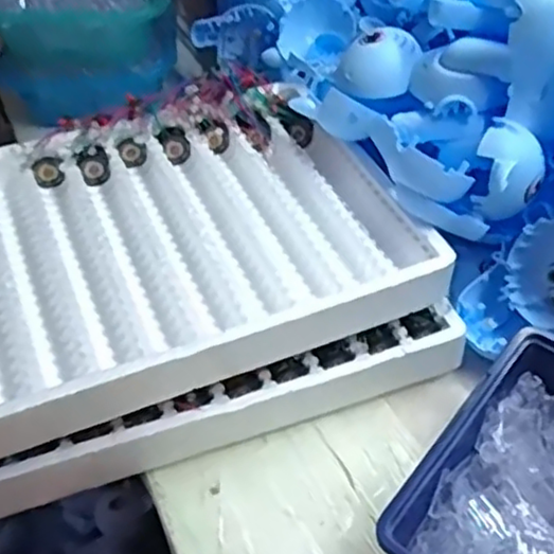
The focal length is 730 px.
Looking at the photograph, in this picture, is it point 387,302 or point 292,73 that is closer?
point 387,302

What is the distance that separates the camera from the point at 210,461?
1.536ft

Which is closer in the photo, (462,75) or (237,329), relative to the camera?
(237,329)

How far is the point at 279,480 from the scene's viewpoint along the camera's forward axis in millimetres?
452

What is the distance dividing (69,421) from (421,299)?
232 millimetres

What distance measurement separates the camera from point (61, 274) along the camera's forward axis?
476 mm

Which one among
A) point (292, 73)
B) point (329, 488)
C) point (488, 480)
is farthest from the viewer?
point (292, 73)

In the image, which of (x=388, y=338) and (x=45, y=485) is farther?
(x=388, y=338)

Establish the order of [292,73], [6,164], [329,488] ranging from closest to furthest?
[329,488] → [6,164] → [292,73]

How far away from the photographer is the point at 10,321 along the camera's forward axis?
1.530ft

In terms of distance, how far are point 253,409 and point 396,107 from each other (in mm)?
237

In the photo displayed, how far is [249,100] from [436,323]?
0.25m

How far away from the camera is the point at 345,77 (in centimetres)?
52.3

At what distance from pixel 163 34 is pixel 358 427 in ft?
1.51

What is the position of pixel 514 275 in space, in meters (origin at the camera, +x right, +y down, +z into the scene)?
(0.163, 0.000, 0.500)

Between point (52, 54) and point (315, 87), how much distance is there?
321 mm

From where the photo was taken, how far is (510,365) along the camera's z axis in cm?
42.4

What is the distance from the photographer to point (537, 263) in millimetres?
491

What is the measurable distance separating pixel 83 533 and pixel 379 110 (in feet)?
2.09

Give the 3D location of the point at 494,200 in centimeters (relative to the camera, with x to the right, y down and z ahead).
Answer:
(14.1, -4.9, 47.6)

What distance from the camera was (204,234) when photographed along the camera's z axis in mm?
496

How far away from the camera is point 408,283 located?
1.506ft

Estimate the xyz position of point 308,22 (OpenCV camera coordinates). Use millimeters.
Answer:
(27, -214, 627)
